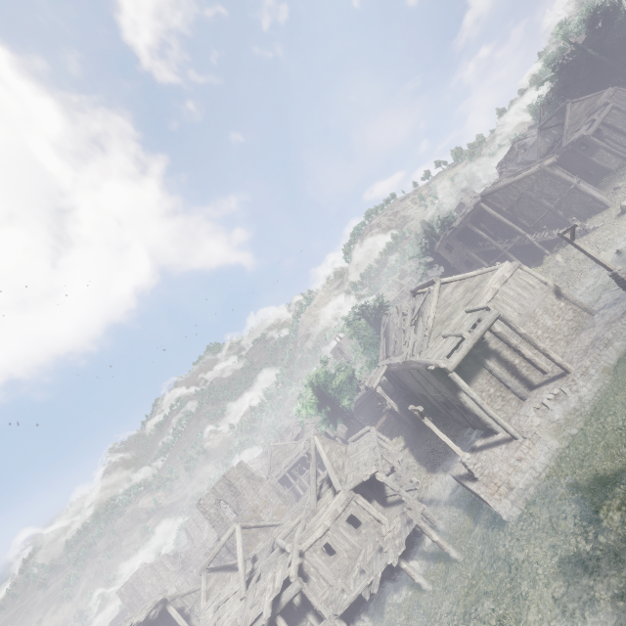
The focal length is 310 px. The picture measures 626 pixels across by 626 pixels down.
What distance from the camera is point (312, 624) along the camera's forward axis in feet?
61.0

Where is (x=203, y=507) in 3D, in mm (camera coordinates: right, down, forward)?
(-12555, 22351, 36031)

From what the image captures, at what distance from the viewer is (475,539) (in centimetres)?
1562

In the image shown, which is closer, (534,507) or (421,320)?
(534,507)

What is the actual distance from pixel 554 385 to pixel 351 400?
83.8ft

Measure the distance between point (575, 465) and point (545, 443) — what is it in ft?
5.06

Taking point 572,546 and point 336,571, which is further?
point 336,571

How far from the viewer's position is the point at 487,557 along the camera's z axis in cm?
1431

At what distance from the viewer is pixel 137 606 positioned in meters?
53.8

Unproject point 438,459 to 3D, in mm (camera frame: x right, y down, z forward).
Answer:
(9343, 10869, 23266)

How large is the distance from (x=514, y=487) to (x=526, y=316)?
10.2 m

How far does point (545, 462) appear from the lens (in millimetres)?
15188

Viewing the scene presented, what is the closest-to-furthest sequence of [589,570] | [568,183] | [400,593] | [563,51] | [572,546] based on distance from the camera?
[589,570]
[572,546]
[400,593]
[568,183]
[563,51]

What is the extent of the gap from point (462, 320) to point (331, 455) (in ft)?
43.9

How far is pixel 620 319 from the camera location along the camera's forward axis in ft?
54.6

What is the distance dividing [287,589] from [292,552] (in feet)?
5.93

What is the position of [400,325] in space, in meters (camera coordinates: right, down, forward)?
(7.64, 1.07, 27.33)

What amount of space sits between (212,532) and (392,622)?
1867 inches

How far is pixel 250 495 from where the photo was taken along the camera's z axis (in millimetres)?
35156

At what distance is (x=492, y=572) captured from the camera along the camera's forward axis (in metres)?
13.5

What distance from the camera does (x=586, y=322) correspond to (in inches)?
768

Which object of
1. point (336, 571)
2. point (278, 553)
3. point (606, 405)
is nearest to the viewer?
point (606, 405)

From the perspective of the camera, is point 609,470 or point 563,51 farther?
point 563,51
